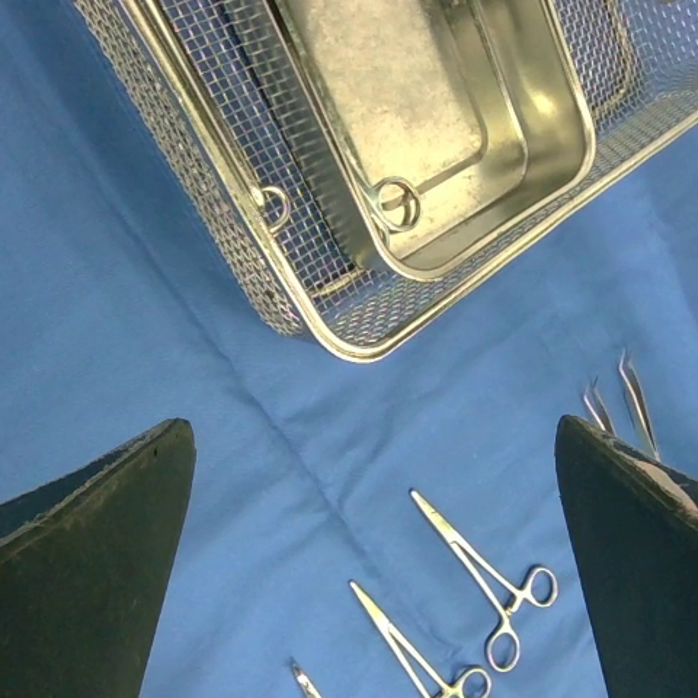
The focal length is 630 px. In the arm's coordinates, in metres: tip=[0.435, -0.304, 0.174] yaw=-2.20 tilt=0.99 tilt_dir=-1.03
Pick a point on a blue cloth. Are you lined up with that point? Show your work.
Blue cloth: pixel (3, 313)
Where the gripper would land if lowered straight down: (197, 391)
Error right in the image ≈ -0.075 m
Error up in the image ≈ 0.033 m
Image right, in the arm's axes = (cos(yaw), sin(yaw)) = (cos(-2.20), sin(-2.20)) = (-0.589, -0.808)
Image up, in the arm's axes = (-sin(yaw), cos(yaw)) = (0.808, -0.589)
Move = error right × image right + error up × image up = -0.075 × (-0.589, -0.808) + 0.033 × (0.808, -0.589) = (0.071, 0.041) m
Target = tip + move = (0.435, -0.304) + (0.071, 0.041) = (0.506, -0.263) m
Distance to move = √(0.071² + 0.041²) = 0.082 m
Lined up (within 0.02 m)? 0.082 ≥ 0.02, so no
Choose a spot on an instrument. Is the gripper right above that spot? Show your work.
Instrument: pixel (503, 636)
Where the gripper would land if lowered straight down: (197, 391)
Error right in the image ≈ 0.188 m
Error up in the image ≈ -0.160 m
Image right, in the arm's axes = (cos(yaw), sin(yaw)) = (cos(-2.20), sin(-2.20)) = (-0.589, -0.808)
Image up, in the arm's axes = (-sin(yaw), cos(yaw)) = (0.808, -0.589)
Move = error right × image right + error up × image up = 0.188 × (-0.589, -0.808) + (-0.160) × (0.808, -0.589) = (-0.240, -0.058) m
Target = tip + move = (0.435, -0.304) + (-0.240, -0.058) = (0.195, -0.362) m
Distance to move = √((-0.240)² + (-0.058)²) = 0.247 m
Lined up (within 0.02 m)? 0.247 ≥ 0.02, so no
